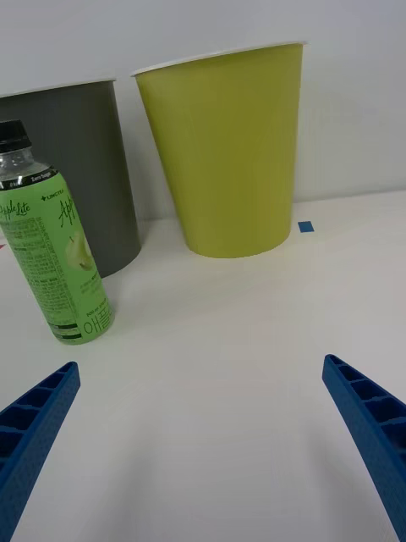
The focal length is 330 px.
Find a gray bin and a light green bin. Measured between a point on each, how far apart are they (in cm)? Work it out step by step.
Gray bin: pixel (97, 169), depth ≈ 39.3 cm
Light green bin: pixel (227, 148), depth ≈ 36.4 cm
Offset in the image plane ≈ 15.2 cm
Depth offset = 39.3 − 36.4 = 2.9 cm
Distance = √(offset in the image plane² + depth offset²) = √(15.2² + 2.9²) = 15.5 cm
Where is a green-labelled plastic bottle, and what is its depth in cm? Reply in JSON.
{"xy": [57, 254], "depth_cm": 28.4}
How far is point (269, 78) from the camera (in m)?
0.332
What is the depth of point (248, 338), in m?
0.307
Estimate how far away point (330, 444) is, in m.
0.211
